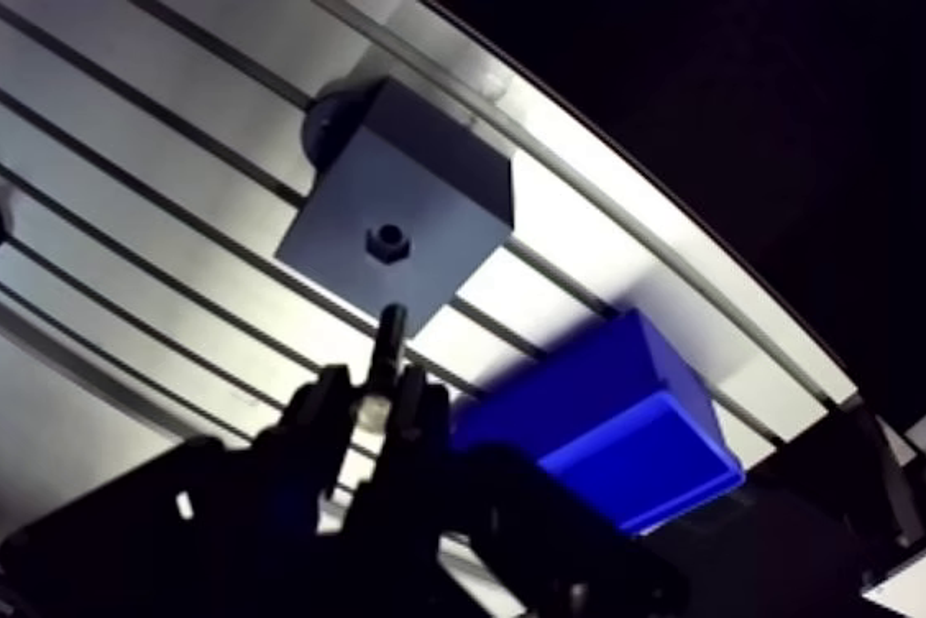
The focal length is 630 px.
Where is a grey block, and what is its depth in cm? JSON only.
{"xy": [409, 171], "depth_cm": 23.5}
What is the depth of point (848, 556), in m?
1.719
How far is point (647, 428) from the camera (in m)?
0.415
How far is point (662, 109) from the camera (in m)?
1.179
